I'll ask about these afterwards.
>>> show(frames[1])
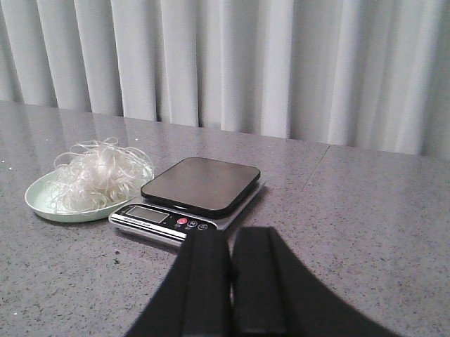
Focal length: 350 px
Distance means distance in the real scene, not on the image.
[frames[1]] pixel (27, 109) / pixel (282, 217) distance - 954 mm
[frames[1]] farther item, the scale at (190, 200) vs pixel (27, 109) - pixel (27, 109)
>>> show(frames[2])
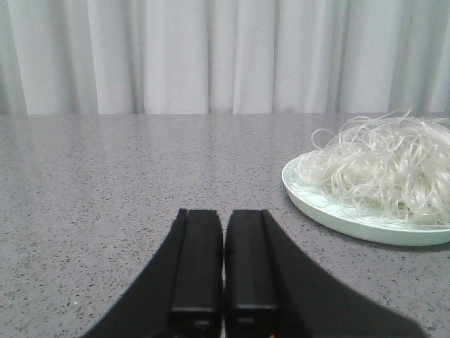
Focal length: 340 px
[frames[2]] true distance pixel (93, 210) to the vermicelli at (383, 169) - 272 mm
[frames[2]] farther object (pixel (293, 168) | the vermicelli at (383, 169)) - pixel (293, 168)
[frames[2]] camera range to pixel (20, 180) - 404 mm
